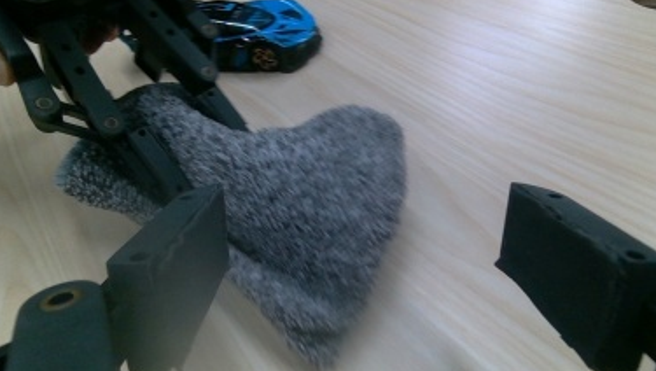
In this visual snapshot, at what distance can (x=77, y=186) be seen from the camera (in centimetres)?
14.5

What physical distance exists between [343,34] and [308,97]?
0.081 meters

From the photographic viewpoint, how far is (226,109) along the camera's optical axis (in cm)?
17.9

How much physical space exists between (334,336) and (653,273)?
0.310 ft

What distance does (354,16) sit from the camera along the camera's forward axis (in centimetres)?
31.0

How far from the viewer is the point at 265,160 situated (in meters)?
0.142

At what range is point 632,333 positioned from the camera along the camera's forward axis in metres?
0.067

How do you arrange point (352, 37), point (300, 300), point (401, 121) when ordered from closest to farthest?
point (300, 300) → point (401, 121) → point (352, 37)

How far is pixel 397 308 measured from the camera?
149 millimetres

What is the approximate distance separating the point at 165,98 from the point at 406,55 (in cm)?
16.7

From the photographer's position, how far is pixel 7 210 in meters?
0.212

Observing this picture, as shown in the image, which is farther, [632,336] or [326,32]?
[326,32]

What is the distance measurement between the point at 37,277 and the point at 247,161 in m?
0.124

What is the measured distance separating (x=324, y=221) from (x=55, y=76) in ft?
0.416

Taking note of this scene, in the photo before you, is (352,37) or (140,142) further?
(352,37)

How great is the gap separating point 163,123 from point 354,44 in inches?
6.69

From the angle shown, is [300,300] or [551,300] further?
[300,300]

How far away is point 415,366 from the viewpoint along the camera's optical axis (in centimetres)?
13.5

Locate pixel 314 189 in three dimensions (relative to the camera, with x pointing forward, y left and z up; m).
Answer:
(0.122, 0.004, -0.001)

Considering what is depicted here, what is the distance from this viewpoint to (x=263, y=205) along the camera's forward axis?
0.122 meters

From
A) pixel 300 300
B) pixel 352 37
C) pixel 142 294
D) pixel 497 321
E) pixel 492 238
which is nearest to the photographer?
pixel 142 294

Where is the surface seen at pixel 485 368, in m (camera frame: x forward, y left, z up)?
(0.132, -0.055, -0.064)

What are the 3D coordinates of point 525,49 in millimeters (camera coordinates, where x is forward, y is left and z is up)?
(252, -133, 91)
